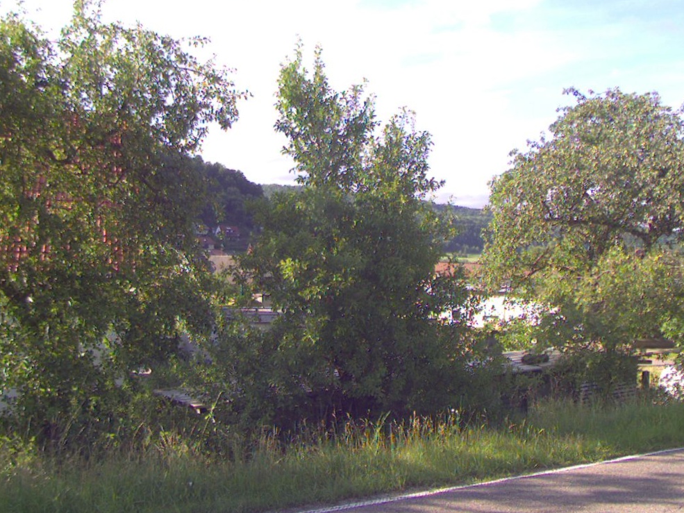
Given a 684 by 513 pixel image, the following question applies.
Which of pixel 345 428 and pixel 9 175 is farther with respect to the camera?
pixel 9 175

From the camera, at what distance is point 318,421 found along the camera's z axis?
9.74 m

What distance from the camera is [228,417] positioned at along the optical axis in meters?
7.77

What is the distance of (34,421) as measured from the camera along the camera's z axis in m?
7.66

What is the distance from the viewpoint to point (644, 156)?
14905 millimetres

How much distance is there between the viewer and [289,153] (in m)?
9.31

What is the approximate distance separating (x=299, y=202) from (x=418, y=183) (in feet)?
5.51

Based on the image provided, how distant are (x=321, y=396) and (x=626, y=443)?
3560 mm

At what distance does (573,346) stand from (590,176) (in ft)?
16.1

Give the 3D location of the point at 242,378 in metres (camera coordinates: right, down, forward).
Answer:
(-1.18, 1.38, 7.92)

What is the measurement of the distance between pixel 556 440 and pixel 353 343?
8.07 feet

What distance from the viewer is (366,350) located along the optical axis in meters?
8.27

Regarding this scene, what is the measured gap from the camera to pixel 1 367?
26.1 feet

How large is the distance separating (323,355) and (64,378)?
10.6 feet

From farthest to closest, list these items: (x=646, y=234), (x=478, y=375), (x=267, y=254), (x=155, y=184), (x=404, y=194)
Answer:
(x=646, y=234) → (x=155, y=184) → (x=478, y=375) → (x=404, y=194) → (x=267, y=254)

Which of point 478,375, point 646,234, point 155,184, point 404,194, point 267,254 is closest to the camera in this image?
point 267,254

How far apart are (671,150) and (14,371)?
13.1 meters

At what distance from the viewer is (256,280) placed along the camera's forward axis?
885 centimetres

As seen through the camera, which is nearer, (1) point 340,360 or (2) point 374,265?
(1) point 340,360

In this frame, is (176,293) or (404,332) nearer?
(404,332)

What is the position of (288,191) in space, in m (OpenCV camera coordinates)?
(-0.77, -0.87, 9.61)

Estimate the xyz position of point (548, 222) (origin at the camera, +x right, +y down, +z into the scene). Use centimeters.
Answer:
(495, -76, 1719)

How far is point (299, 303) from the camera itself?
8.00 m
